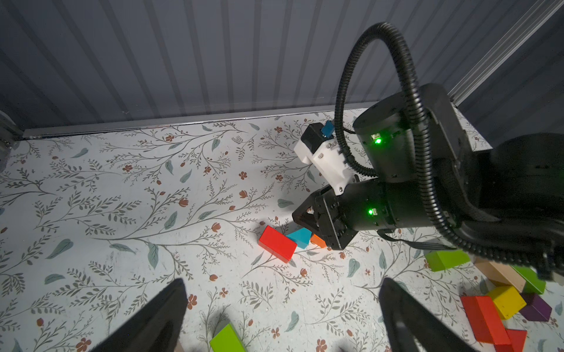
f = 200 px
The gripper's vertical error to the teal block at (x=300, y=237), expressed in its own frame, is 15 cm down.
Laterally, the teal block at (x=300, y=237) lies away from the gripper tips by 3 cm to the right.
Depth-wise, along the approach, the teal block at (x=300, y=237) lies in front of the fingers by 19 cm.
